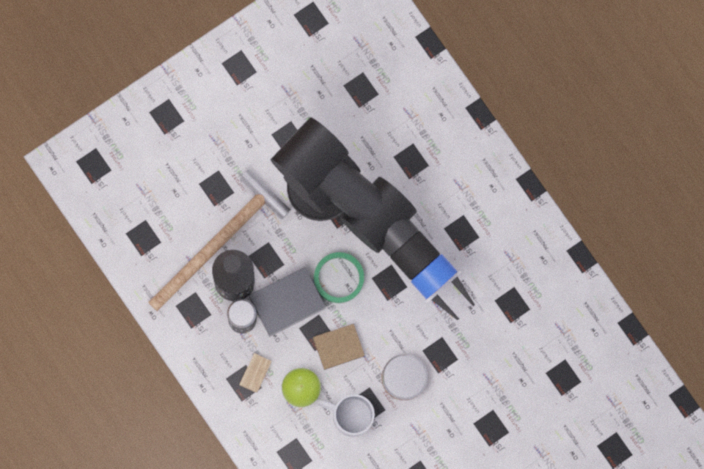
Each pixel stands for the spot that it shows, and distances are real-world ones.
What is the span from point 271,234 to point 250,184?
10.3 cm

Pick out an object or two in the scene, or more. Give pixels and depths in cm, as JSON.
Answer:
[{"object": "box", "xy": [339, 346], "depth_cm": 473.0}, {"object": "can", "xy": [404, 377], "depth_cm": 471.6}]

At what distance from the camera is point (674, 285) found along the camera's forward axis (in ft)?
18.814

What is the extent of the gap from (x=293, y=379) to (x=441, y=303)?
30.7 centimetres

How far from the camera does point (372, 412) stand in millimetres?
4665

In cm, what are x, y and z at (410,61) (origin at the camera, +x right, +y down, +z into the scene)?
(11.0, -32.7, 482.5)

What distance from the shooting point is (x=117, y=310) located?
568.9 cm

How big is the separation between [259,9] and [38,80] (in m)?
1.064

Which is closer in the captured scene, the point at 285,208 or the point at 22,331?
the point at 285,208

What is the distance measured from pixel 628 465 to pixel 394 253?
59.8cm

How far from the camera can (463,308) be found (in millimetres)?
4771

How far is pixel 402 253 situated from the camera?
4635 millimetres

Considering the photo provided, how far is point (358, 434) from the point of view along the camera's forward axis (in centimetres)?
467.2

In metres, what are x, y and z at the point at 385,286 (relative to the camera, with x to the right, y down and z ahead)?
(0.062, 0.097, 4.771)

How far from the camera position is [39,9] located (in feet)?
18.922

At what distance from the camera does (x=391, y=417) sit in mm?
4741

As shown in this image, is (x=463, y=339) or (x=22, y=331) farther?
(x=22, y=331)
